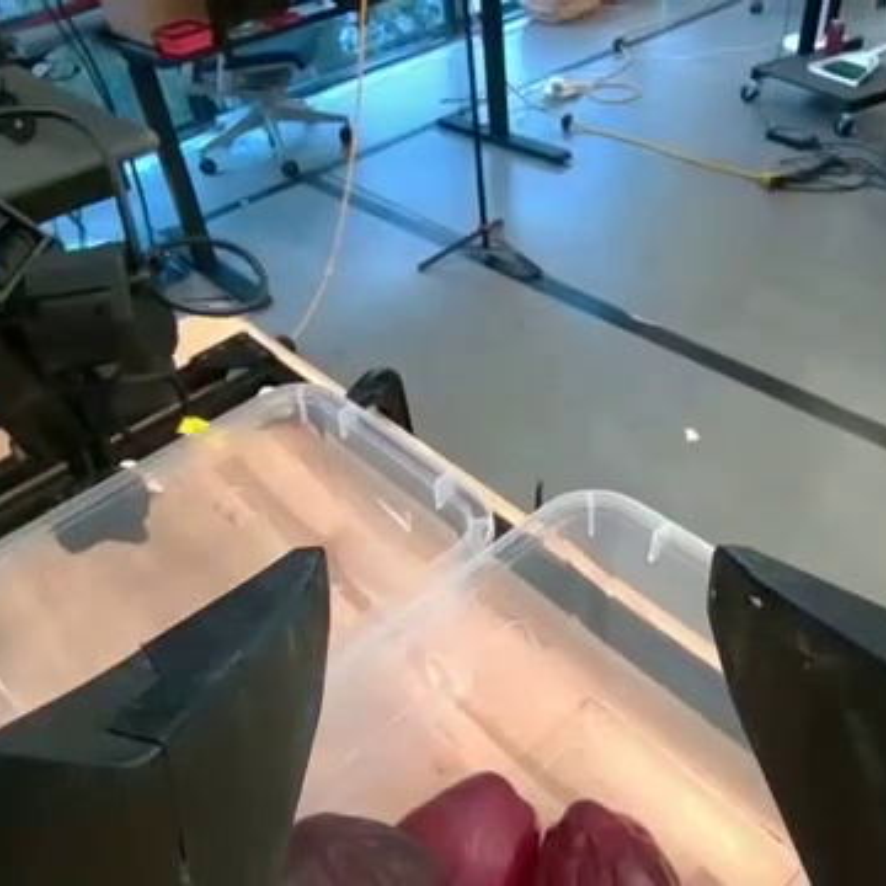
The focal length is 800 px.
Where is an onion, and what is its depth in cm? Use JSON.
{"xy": [601, 850], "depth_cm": 34.9}
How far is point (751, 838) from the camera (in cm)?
41.0
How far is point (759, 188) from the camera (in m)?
2.959
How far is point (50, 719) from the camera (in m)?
0.062
